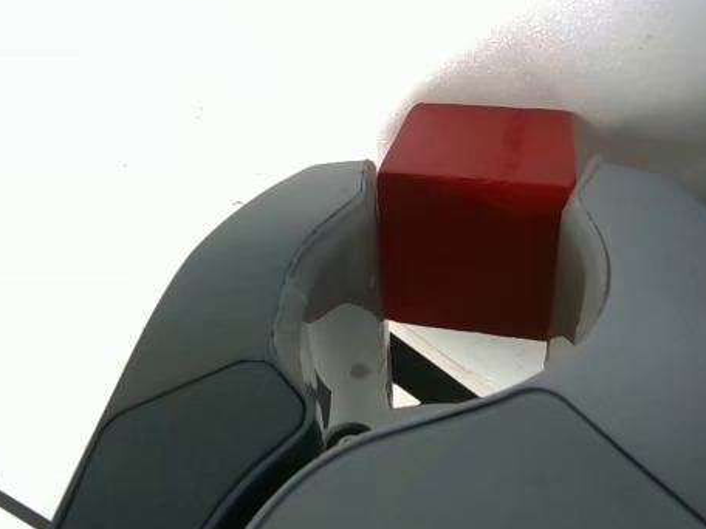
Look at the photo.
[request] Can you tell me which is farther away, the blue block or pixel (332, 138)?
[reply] Not in the image
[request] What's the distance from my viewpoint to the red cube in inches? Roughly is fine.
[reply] 5 in
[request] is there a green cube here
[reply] No
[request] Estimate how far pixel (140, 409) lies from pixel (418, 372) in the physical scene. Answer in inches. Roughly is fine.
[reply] 6 in
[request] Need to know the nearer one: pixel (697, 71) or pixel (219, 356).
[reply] Pixel (219, 356)
